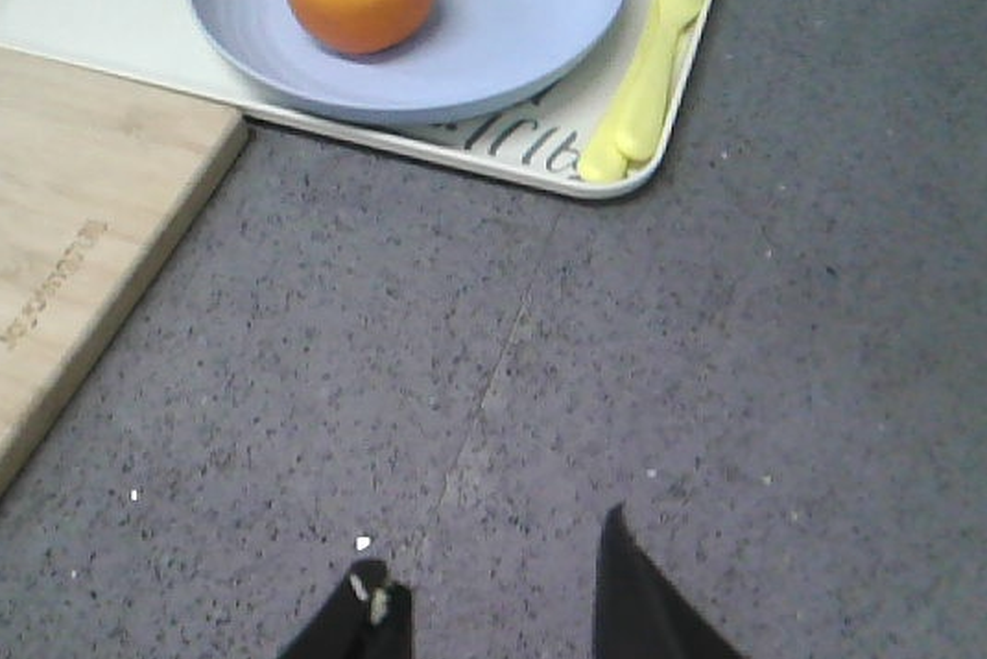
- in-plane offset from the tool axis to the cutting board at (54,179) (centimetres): 19.9 to the left; 0.7 up
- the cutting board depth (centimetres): 41.5
